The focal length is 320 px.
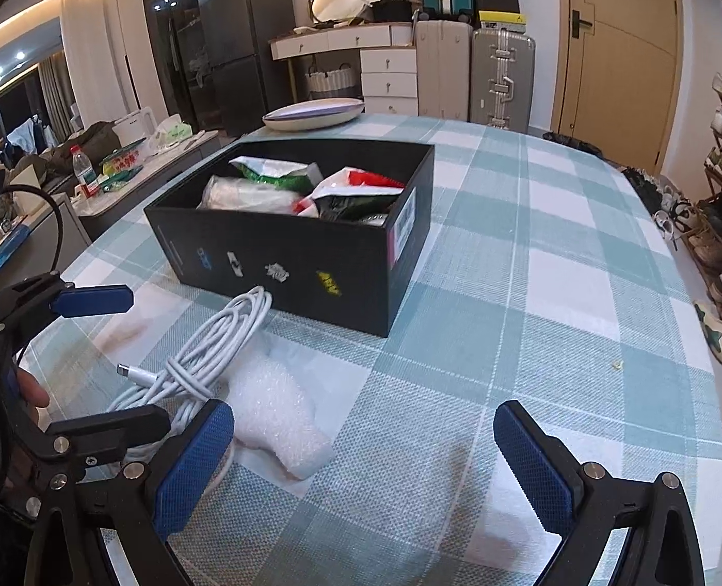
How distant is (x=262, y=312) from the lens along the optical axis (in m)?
0.149

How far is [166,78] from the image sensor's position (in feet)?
6.741

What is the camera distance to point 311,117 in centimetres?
46.9

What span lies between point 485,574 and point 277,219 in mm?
188

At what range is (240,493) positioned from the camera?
119 mm

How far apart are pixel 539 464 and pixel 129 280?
331 mm

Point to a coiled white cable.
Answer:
(205, 356)

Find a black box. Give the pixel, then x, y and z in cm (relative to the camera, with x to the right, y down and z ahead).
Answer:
(298,263), at (-3.3, -1.6, 16.2)

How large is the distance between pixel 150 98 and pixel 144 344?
11.322 feet

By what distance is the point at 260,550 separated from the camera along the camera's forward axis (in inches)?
3.90

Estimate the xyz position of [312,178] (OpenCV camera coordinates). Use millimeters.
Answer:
(-35, -83, 219)

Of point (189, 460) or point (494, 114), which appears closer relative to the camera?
point (189, 460)

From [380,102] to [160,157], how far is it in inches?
52.49

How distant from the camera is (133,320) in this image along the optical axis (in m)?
0.206

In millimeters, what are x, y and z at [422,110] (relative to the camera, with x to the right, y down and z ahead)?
(360, -1092, 1634)

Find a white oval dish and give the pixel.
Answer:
(313, 113)

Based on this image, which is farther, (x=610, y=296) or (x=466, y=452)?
(x=610, y=296)

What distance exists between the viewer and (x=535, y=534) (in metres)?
0.093

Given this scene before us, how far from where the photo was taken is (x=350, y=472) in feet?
0.416

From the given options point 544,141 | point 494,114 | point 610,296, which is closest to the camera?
point 610,296
